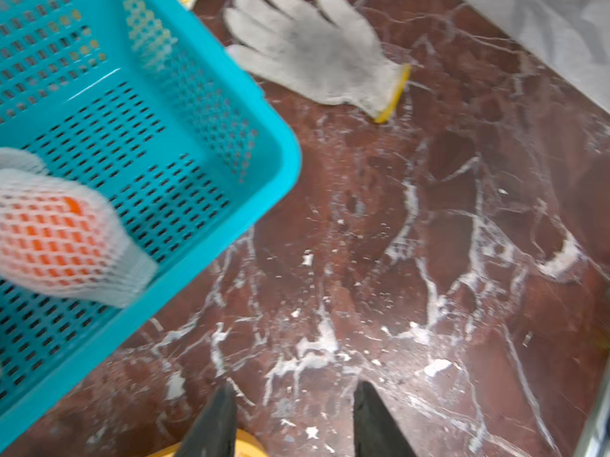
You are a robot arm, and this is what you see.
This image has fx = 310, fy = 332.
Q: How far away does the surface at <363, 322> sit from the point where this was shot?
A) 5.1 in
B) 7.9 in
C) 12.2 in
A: C
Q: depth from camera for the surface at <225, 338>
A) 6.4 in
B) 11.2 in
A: B
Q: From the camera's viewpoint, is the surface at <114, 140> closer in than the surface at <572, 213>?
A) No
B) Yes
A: B
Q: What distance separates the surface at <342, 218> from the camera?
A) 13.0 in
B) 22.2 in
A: A
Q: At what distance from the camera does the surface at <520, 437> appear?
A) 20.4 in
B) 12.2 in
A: B
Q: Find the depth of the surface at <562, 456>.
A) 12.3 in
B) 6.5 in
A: A
